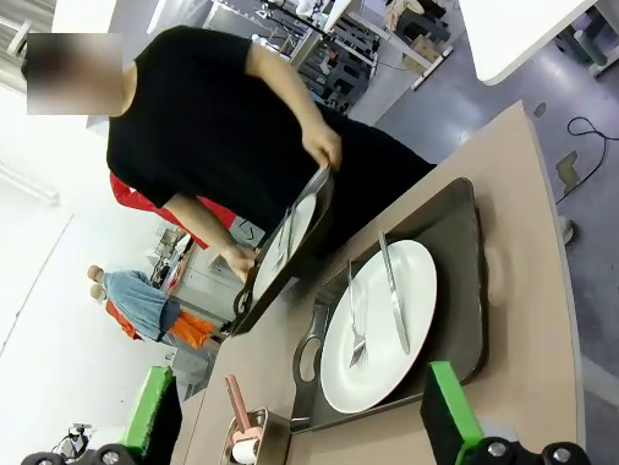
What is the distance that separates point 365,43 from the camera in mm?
4451

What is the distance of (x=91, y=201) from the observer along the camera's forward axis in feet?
16.263

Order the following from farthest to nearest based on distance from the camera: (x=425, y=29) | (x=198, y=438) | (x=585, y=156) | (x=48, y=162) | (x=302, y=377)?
(x=48, y=162) → (x=425, y=29) → (x=585, y=156) → (x=198, y=438) → (x=302, y=377)

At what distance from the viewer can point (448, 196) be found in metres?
0.584

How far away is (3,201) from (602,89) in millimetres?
5639

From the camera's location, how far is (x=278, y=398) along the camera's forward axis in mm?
814

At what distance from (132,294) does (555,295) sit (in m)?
4.054

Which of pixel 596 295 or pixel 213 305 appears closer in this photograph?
pixel 596 295

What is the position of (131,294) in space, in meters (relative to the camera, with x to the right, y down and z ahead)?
(-1.674, 0.567, 3.915)

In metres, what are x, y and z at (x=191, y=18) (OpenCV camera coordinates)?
(-1.421, -2.599, 4.832)

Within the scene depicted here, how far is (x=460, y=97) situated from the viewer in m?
2.610

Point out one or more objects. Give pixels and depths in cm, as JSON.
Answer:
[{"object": "resting tray", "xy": [456, 310], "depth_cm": 49.2}]

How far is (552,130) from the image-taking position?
66.93 inches

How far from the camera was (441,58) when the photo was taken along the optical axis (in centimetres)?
314.9

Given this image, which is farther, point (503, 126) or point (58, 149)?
point (58, 149)

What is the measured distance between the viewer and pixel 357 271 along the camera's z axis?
2.385ft

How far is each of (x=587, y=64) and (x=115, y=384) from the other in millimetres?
4948

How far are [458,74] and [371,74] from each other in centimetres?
196.5
